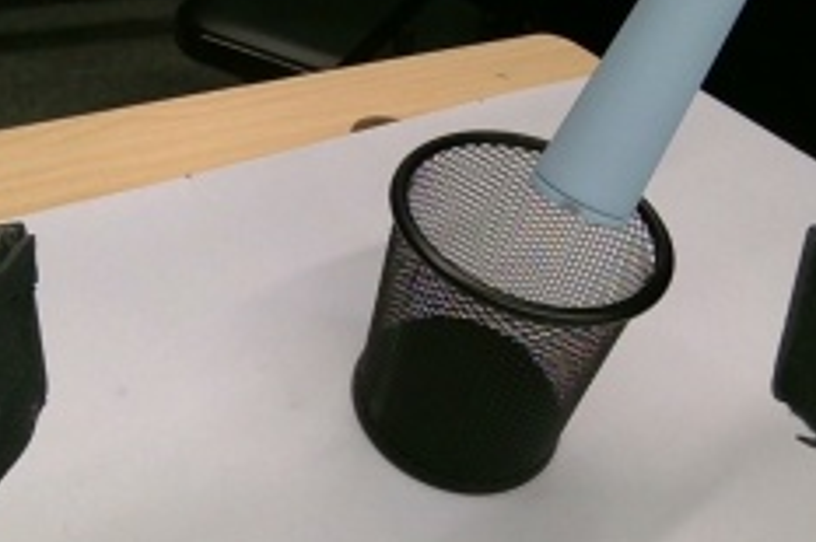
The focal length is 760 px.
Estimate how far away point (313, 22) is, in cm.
104.7
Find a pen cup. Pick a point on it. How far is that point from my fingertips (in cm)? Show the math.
Where the fingertips would meet: pixel (425, 302), depth ≈ 11.4 cm
Pen cup: pixel (527, 253), depth ≈ 29.2 cm
Ahead = object depth - fingertip depth = 29.2 - 11.4 = 17.8 cm
Right of the fingertips ≈ 5.4 cm
Down from the fingertips ≈ -0.7 cm
Distance = √(ahead² + right² + down²) = √(17.8² + 5.4² + (-0.7)²) = 18.6 cm
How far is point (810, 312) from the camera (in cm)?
8.9
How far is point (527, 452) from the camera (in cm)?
26.3
